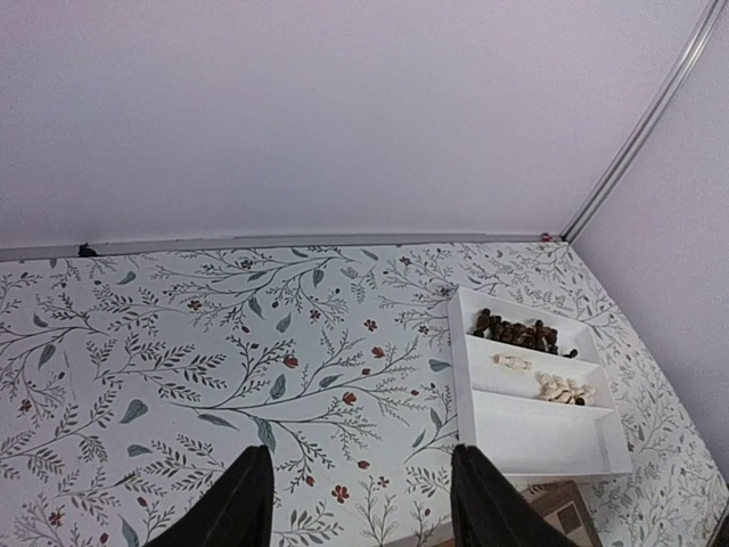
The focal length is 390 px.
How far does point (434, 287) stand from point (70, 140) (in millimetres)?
517

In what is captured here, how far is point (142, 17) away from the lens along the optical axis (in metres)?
0.273

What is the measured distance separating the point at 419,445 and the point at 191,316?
0.285 meters

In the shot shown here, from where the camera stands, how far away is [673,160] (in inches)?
24.49

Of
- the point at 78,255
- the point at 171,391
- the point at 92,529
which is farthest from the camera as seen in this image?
the point at 78,255

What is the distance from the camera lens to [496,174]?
0.634m

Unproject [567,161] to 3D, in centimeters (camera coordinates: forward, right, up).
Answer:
(67.8, 41.1, 21.2)

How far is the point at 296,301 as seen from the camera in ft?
1.531

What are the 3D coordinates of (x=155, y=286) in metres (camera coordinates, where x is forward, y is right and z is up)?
(0.410, -0.239, -0.021)

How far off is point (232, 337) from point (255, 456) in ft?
1.109

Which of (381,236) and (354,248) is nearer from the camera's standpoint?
(354,248)

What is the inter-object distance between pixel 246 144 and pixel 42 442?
38.8 centimetres

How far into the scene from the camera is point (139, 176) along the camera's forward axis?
0.398 meters

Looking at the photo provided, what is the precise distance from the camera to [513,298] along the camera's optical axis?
2.018ft

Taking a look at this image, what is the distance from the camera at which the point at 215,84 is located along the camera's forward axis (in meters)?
0.359

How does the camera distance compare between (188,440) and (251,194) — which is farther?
(251,194)

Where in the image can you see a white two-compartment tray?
(547, 439)

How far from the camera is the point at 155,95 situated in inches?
13.31
